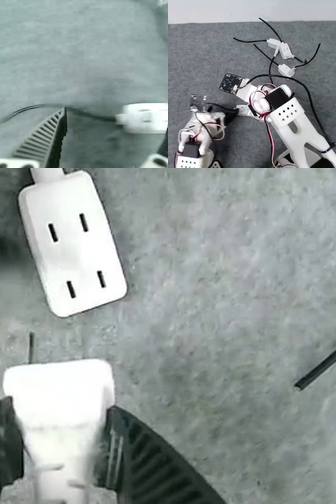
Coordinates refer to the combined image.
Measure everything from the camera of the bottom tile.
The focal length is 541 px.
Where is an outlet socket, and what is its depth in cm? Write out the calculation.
Position in the image: (74, 247)
Edges: (29, 247), (107, 221)
Size in pixels = sqrt((107 - 29)**2 + (247 - 221)**2) = 82 px
True size ~ 3.0 cm
Distance from the camera = focal length * true size / size in pixels = 541 * 3.0 / 82 = 19.8 cm
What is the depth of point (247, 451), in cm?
24.7
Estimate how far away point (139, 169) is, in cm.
21.3
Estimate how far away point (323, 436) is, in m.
0.251
